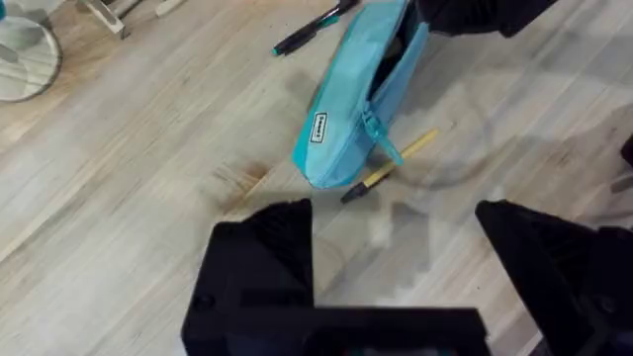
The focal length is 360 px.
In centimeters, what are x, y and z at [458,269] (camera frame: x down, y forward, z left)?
(10.2, 41.8, -16.8)

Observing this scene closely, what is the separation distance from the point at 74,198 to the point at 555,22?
62.4 centimetres

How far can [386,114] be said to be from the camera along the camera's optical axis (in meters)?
0.359

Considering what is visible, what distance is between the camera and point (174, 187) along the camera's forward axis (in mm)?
411

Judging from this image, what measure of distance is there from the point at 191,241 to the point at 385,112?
0.254 m

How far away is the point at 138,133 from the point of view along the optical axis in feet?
1.367

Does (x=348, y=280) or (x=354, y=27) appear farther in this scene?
(x=348, y=280)

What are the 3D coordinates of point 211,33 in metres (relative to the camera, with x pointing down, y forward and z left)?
(-0.179, 0.436, 0.124)

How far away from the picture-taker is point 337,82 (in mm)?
355

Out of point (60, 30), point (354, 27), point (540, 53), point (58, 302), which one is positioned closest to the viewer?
point (354, 27)

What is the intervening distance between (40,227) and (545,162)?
59.2 centimetres

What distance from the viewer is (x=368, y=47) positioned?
34.5 cm

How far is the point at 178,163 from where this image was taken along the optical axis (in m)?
0.415

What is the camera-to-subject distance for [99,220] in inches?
15.87

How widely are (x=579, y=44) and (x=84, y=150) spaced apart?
0.619 metres

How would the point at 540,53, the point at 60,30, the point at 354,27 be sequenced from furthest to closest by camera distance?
the point at 540,53, the point at 60,30, the point at 354,27

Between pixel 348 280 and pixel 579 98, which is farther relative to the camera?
pixel 579 98

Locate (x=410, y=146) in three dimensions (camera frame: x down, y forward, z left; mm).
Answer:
(-41, 427, -115)

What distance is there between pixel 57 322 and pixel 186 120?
0.260 metres

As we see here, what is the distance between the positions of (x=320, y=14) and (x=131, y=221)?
0.333 m

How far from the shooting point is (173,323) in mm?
394

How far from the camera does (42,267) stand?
394mm

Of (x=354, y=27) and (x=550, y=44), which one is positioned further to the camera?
(x=550, y=44)
